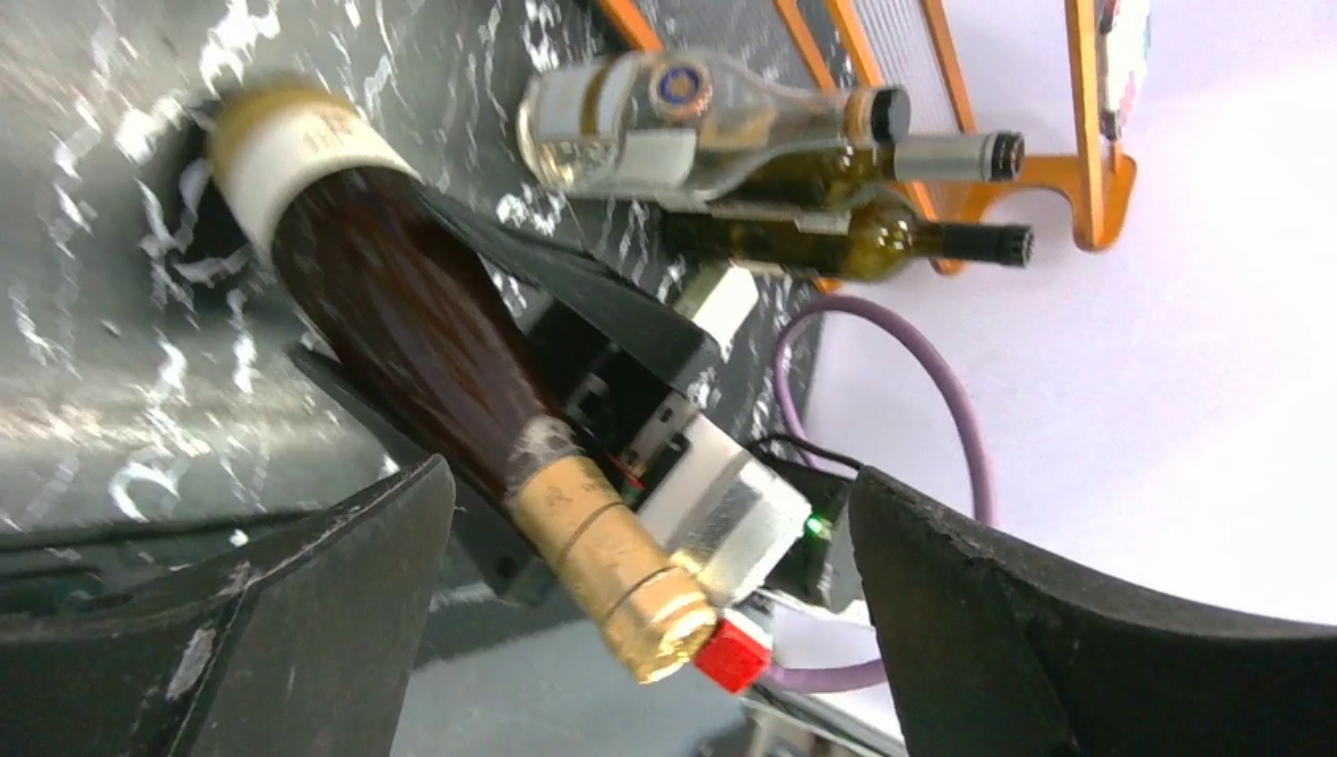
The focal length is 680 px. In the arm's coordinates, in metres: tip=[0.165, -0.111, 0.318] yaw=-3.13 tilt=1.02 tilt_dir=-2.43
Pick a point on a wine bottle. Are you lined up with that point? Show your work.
Wine bottle: at (387, 283)
Going straight down, the gripper lands at: (311, 355)
Error right in the picture ≈ 0.020 m
Error up in the picture ≈ 0.026 m
Picture right, in the arm's axes = (cos(yaw), sin(yaw)) = (cos(-3.13), sin(-3.13)) = (-1.000, -0.012)
Picture up, in the arm's axes = (-sin(yaw), cos(yaw)) = (0.012, -1.000)
Move = error right × picture right + error up × picture up = 0.020 × (-1.000, -0.012) + 0.026 × (0.012, -1.000) = (-0.020, -0.026) m
Target = tip + move = (0.165, -0.111) + (-0.020, -0.026) = (0.145, -0.137) m
Length of the move = √((-0.020)² + (-0.026)²) = 0.033 m
Lined up (within 0.02 m)? 0.033 ≥ 0.02, so no
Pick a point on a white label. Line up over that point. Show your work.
White label: at (312, 141)
Going straight down, the gripper lands at: (311, 355)
Error right in the picture ≈ 0.031 m
Error up in the picture ≈ 0.075 m
Picture right, in the arm's axes = (cos(yaw), sin(yaw)) = (cos(-3.13), sin(-3.13)) = (-1.000, -0.012)
Picture up, in the arm's axes = (-sin(yaw), cos(yaw)) = (0.012, -1.000)
Move = error right × picture right + error up × picture up = 0.031 × (-1.000, -0.012) + 0.075 × (0.012, -1.000) = (-0.030, -0.075) m
Target = tip + move = (0.165, -0.111) + (-0.030, -0.075) = (0.135, -0.186) m
Length of the move = √((-0.030)² + (-0.075)²) = 0.081 m
Already lined up (within 0.02 m)? 0.081 ≥ 0.02, so no
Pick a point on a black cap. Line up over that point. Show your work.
Black cap: at (888, 117)
Going straight down, the gripper lands at: (311, 355)
Error right in the picture ≈ 0.248 m
Error up in the picture ≈ 0.090 m
Picture right, in the arm's axes = (cos(yaw), sin(yaw)) = (cos(-3.13), sin(-3.13)) = (-1.000, -0.012)
Picture up, in the arm's axes = (-sin(yaw), cos(yaw)) = (0.012, -1.000)
Move = error right × picture right + error up × picture up = 0.248 × (-1.000, -0.012) + 0.090 × (0.012, -1.000) = (-0.247, -0.093) m
Target = tip + move = (0.165, -0.111) + (-0.247, -0.093) = (-0.082, -0.204) m
Length of the move = √((-0.247)² + (-0.093)²) = 0.264 m
Already lined up (within 0.02 m)? 0.264 ≥ 0.02, so no
